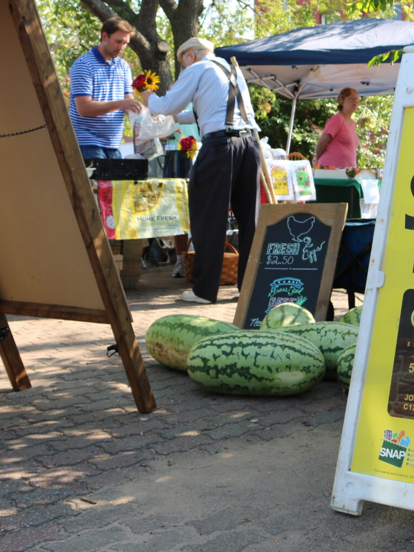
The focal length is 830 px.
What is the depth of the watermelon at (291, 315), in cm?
507.4
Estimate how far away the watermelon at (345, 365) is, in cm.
433.2
